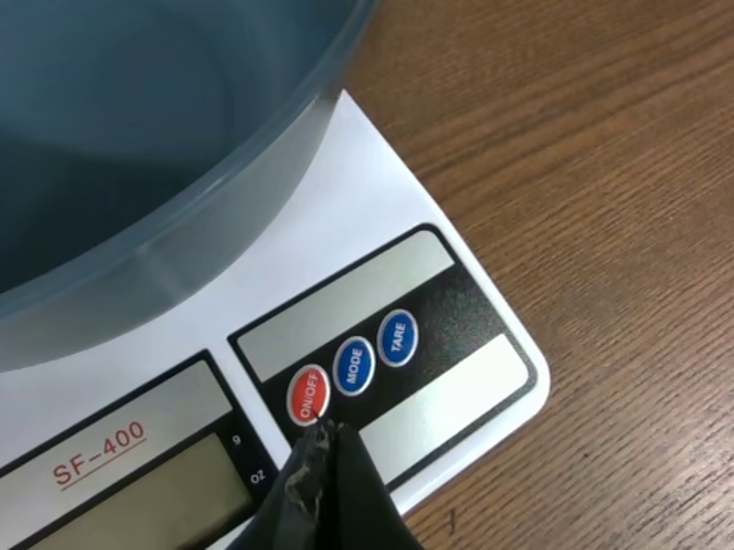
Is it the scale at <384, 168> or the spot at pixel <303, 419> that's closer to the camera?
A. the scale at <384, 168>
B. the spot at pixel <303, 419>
B
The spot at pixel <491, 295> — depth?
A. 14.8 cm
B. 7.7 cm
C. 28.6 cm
A
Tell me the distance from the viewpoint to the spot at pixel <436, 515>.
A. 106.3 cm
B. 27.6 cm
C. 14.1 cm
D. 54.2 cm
C
